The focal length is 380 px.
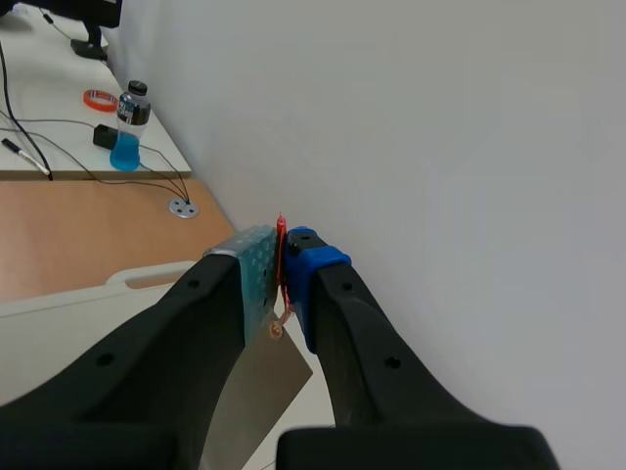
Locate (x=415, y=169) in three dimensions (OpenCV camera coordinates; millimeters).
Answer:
(155, -101, 615)

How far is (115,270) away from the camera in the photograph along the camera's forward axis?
0.754 meters

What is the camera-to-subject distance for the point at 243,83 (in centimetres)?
89.6

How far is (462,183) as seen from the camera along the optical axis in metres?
0.564

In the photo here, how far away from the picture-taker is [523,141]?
49.8 centimetres

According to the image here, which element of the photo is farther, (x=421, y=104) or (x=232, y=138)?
(x=232, y=138)

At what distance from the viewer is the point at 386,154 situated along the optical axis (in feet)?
2.129

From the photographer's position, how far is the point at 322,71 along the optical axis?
2.365 feet

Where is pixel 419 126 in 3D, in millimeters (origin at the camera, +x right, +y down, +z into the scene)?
(157, -167, 600)

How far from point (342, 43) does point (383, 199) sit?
28.8cm

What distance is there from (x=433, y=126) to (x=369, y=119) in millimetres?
124

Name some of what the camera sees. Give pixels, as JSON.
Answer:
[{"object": "orange handle", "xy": [281, 240]}]

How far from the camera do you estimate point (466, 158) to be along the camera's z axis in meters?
0.555

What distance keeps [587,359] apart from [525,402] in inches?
4.35

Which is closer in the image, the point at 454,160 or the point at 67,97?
the point at 454,160

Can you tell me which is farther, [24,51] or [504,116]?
[24,51]

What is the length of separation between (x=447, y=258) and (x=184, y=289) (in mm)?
562

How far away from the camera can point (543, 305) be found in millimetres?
507
